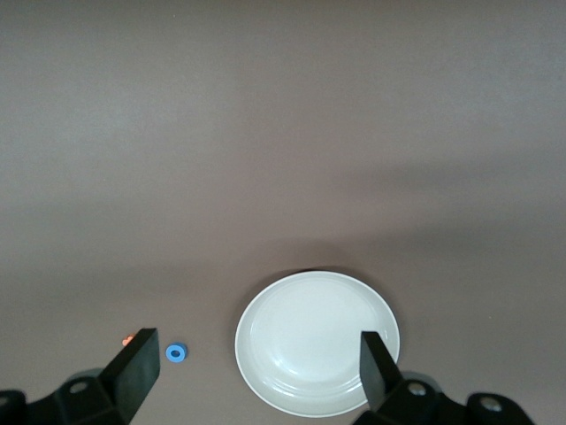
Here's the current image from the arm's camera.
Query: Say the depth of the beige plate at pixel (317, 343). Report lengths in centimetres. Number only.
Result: 43.1
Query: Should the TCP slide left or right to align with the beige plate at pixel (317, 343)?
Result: right
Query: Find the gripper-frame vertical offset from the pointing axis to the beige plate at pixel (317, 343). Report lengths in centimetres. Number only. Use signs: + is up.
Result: -13.3
